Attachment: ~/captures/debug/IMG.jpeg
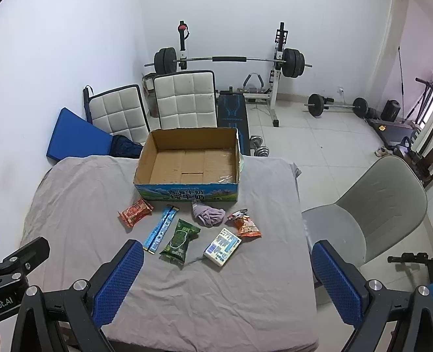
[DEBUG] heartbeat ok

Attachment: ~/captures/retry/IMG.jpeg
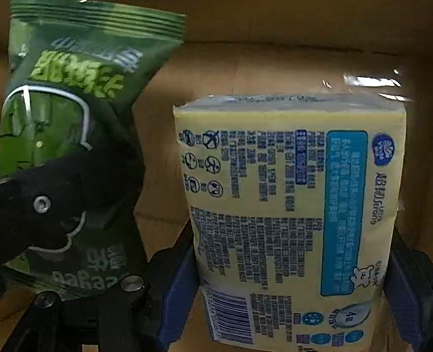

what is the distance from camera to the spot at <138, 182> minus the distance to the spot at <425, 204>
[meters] -0.04 meters
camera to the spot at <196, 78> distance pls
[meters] 0.18 meters
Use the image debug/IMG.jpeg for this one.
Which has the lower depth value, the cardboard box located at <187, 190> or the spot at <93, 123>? the cardboard box located at <187, 190>
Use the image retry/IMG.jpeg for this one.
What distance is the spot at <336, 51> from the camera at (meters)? 0.15 meters
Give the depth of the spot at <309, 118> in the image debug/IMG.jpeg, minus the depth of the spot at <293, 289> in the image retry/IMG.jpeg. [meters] 2.08 meters
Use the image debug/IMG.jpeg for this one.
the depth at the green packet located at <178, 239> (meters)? 0.55 meters
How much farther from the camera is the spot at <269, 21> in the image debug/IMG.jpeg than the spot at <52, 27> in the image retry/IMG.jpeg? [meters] 1.49 meters
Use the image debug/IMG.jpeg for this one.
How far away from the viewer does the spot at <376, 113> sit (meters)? 2.15 meters
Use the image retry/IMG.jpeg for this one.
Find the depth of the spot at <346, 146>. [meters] 0.07 meters
